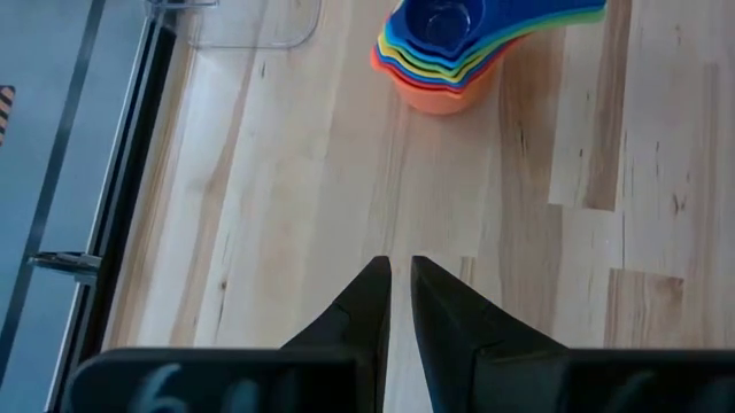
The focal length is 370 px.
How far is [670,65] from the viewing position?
269 millimetres

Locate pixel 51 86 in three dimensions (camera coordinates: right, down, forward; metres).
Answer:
(-1.349, -0.522, 1.555)

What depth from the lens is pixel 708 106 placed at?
0.260 m

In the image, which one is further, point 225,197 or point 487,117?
point 225,197

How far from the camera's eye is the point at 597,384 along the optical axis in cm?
3.6

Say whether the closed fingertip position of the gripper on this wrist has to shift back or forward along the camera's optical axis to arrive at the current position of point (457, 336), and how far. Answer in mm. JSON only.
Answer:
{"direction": "back", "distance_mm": 43}

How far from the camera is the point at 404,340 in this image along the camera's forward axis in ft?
0.924

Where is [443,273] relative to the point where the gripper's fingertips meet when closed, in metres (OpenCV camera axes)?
(0.009, -0.003, -0.015)

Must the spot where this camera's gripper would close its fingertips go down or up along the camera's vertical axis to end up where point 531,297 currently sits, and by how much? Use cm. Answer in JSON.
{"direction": "down", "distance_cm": 4.4}

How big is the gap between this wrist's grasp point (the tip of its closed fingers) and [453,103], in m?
0.192

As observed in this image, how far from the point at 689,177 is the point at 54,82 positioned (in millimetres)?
2087

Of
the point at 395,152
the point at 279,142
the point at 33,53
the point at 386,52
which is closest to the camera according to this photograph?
the point at 386,52

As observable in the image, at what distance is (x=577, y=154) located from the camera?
0.900 ft

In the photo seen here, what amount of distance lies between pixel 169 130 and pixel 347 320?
0.366 metres

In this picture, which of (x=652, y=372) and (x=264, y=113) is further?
(x=264, y=113)

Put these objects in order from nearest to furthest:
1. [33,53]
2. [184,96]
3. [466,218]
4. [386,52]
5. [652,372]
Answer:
[652,372] → [386,52] → [466,218] → [184,96] → [33,53]

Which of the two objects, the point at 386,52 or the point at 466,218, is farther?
the point at 466,218

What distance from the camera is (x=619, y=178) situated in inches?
10.44

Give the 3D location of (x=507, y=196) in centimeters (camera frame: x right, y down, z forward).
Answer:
(10.4, -1.0, 28.1)

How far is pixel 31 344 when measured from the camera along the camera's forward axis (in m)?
1.439

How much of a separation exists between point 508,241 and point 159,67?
366 mm

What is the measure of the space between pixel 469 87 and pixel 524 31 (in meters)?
0.047

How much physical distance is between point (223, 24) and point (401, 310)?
322 millimetres

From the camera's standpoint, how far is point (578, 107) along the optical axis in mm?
279

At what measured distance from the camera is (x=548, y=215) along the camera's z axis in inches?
10.72

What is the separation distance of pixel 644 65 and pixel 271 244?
322 mm

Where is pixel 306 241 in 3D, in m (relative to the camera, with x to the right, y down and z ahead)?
(-0.054, 0.026, 0.312)
